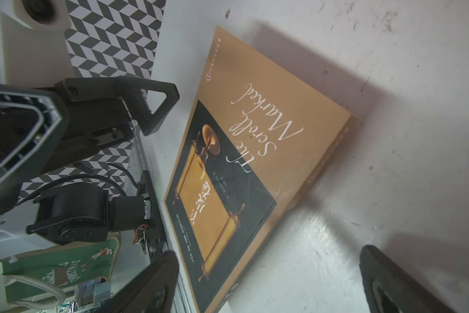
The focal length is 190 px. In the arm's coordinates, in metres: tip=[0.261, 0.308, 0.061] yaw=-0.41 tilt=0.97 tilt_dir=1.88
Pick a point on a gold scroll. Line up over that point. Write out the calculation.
Gold scroll: pixel (211, 215)
Going straight down, the gripper lands at: (302, 241)
Offset right in the picture ≈ -0.072 m
Offset up in the picture ≈ 0.012 m
Picture right, in the arm's axes = (cos(yaw), sin(yaw)) = (cos(-0.41), sin(-0.41)) = (0.917, -0.399)
Picture up, in the arm's axes = (-sin(yaw), cos(yaw)) = (0.399, 0.917)
Move = offset right × picture right + offset up × picture up = -0.072 × (0.917, -0.399) + 0.012 × (0.399, 0.917) = (-0.061, 0.040) m
Goal = tip + move = (0.261, 0.308) + (-0.061, 0.040) = (0.200, 0.348) m
Length of the move = √((-0.061)² + 0.040²) = 0.073 m
Lined up to begin with (within 0.02 m)? 0.073 ≥ 0.02, so no
